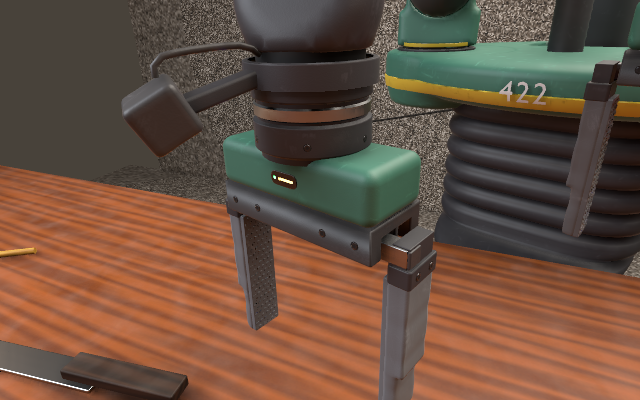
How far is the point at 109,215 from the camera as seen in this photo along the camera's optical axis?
2.603ft

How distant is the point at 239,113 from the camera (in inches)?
118.34

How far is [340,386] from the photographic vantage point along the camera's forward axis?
0.412 meters

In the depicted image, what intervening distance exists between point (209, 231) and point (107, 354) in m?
0.291

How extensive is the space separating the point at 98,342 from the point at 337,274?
1.015 ft

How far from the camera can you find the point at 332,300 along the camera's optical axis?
538 millimetres

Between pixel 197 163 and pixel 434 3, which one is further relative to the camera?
pixel 197 163

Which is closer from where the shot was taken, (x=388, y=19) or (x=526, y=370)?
(x=526, y=370)

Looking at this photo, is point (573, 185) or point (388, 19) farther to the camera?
point (388, 19)

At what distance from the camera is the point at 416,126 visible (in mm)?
2522

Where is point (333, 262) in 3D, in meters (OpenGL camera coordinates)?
(0.020, -0.094, -0.621)

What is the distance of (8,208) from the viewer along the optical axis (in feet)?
2.743

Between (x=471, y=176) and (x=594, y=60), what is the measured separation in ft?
0.819

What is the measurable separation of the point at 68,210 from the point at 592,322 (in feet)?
2.937

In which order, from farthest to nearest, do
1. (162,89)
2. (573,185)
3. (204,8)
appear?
(204,8) > (573,185) > (162,89)

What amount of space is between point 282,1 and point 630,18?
0.747 m

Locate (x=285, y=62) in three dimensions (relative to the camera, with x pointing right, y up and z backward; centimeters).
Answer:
(-1.6, 6.2, -18.7)

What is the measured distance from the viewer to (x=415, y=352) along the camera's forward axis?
0.754ft

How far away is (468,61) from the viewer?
580mm

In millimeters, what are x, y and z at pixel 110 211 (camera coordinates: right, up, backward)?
(-412, -23, -810)

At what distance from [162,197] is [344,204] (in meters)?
0.757

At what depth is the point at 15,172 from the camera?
1.041m

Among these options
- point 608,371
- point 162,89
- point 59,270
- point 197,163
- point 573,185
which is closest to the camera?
point 162,89
